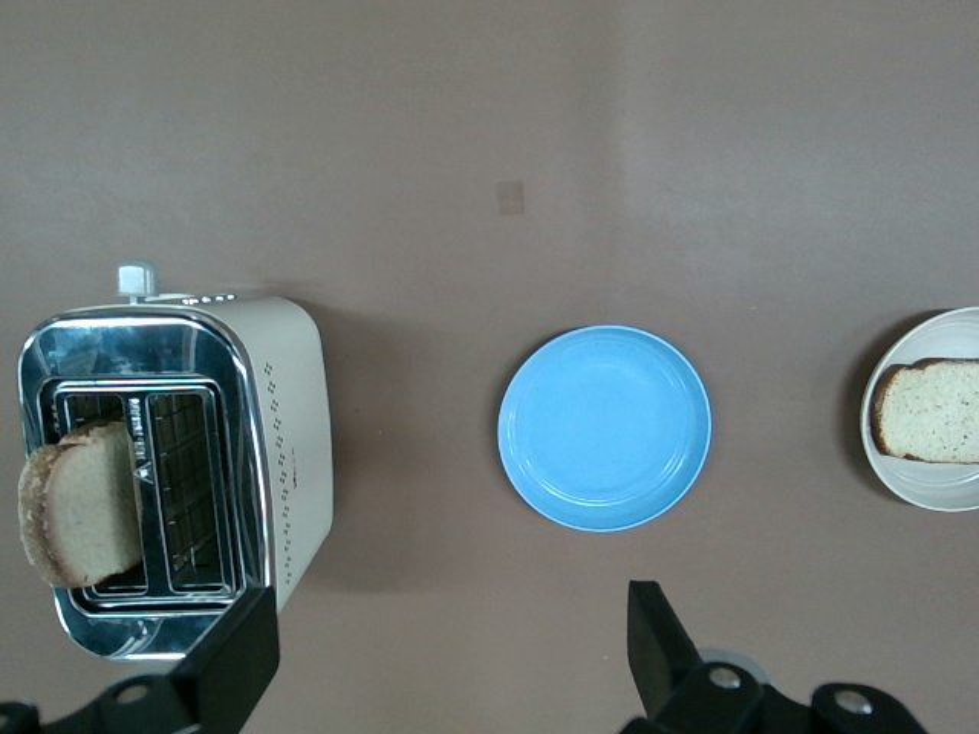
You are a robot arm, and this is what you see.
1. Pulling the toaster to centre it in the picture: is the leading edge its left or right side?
Right.
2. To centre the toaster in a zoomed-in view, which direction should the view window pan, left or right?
Left.
